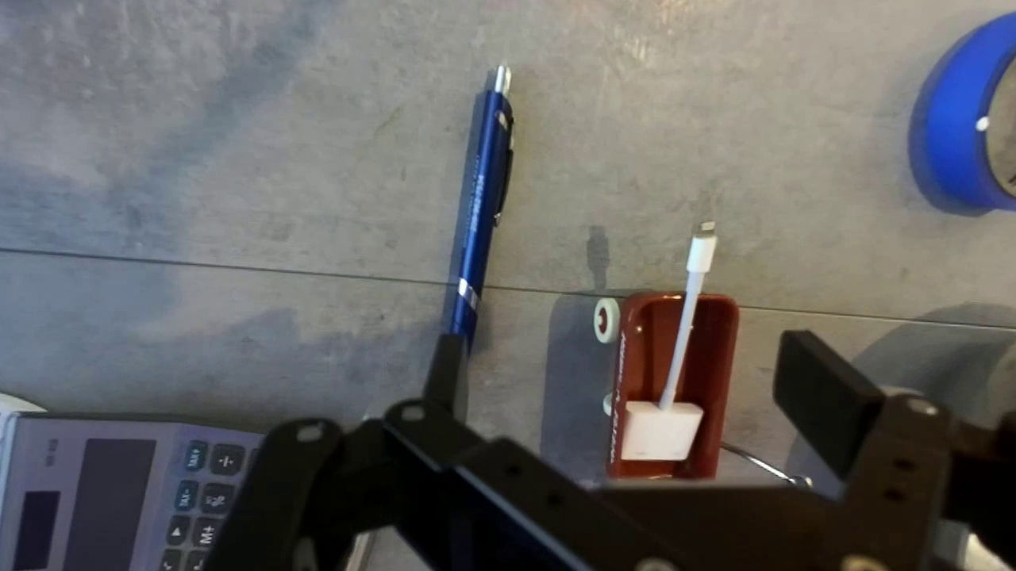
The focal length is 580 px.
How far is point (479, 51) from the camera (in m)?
0.229
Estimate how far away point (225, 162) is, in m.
0.222
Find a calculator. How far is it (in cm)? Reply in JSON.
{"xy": [120, 491], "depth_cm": 23.1}
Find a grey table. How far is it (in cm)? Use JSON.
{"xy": [358, 158], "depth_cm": 23.2}
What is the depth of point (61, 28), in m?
0.199
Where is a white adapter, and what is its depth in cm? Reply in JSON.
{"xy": [662, 431], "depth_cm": 25.4}
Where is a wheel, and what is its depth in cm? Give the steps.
Position in the image: (607, 319)
Edge pixels: (604, 343), (607, 297)
Span in the image = √((607 - 604)² + (343 - 297)²) = 46 px
Actual span ≈ 2.1 cm
Depth = focal length · actual span / span in the image = 580 · 2.1 / 46 = 26.5 cm
